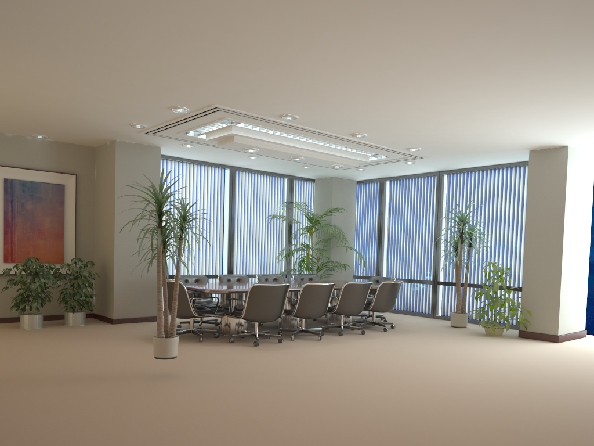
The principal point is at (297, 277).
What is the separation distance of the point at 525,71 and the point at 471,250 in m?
5.68

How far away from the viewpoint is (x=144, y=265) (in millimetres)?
8815

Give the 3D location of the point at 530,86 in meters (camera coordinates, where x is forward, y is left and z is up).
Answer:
(5.21, -2.38, 1.95)

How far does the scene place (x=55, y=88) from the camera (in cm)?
576

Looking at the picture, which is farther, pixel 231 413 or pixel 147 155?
pixel 147 155

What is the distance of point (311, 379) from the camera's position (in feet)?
17.0

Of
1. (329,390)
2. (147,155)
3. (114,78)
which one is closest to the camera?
(329,390)

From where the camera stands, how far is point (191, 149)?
902cm

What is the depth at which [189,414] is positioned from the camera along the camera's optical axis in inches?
156

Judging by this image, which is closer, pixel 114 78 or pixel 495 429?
pixel 495 429

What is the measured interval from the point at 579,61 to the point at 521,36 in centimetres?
86

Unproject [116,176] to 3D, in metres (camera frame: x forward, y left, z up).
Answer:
(8.42, 2.97, 1.65)

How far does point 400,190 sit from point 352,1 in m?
8.13

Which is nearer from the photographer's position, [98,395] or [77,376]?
[98,395]

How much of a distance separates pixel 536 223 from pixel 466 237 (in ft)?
4.82

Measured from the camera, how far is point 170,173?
9.91 m

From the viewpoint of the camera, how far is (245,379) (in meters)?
5.11

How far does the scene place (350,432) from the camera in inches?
144

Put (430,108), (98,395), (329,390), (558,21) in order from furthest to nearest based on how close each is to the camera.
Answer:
(430,108) > (329,390) > (98,395) > (558,21)

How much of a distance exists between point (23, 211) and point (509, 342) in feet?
26.3

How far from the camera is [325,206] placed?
11869mm

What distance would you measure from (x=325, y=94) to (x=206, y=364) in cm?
328

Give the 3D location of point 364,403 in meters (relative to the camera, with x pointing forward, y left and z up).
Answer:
(4.41, -0.58, -1.08)
